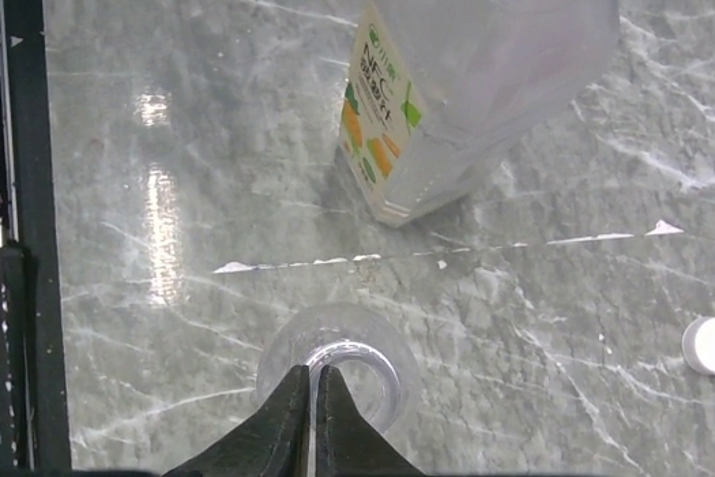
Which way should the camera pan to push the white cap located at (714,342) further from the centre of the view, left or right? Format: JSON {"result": "left"}
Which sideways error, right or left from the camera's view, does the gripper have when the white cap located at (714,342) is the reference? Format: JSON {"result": "left"}
